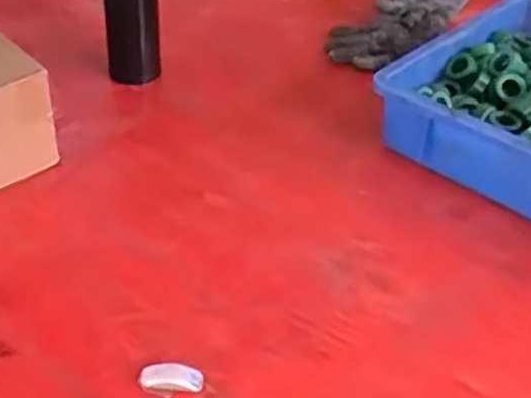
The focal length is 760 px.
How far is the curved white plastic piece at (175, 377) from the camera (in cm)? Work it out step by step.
Opposite edges: (138, 376), (204, 378)
Real span: about 4.8 cm
Span in pixels = sqrt((204 - 138)^2 + (378 - 376)^2) = 66 px
Depth = focal length * real span / span in pixels = 760 * 4.8 / 66 = 55.3 cm
